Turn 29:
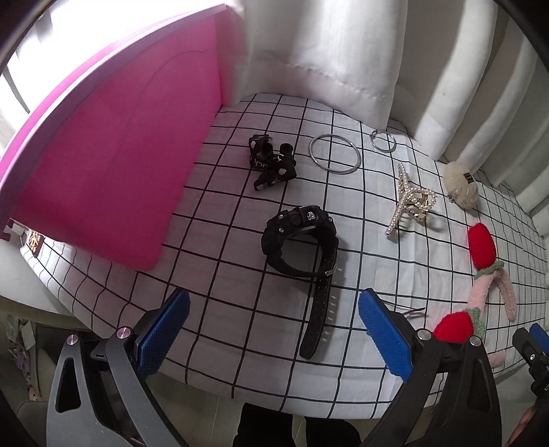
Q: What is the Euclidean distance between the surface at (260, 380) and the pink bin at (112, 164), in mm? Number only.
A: 211
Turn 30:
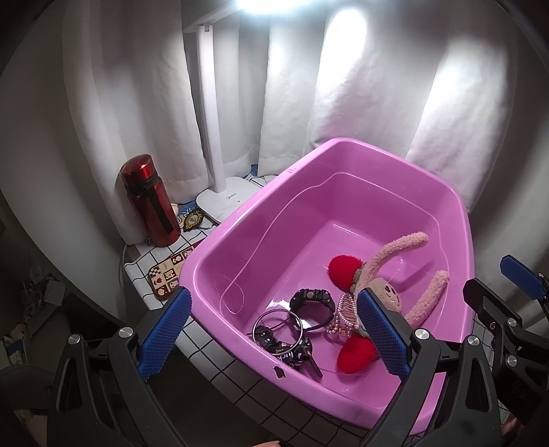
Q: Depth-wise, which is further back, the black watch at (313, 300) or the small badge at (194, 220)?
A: small badge
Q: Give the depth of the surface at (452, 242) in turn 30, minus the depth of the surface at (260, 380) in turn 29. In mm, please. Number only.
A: 58
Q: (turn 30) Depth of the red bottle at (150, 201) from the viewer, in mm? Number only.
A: 316
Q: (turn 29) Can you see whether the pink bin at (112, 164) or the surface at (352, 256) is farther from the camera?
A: surface at (352, 256)
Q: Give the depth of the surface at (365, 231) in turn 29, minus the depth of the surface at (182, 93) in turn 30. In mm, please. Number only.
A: -73
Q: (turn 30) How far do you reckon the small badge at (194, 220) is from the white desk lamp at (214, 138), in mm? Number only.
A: 182
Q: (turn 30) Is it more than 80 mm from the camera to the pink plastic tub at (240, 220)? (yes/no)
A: yes
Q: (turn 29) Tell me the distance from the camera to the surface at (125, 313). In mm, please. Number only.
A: 177
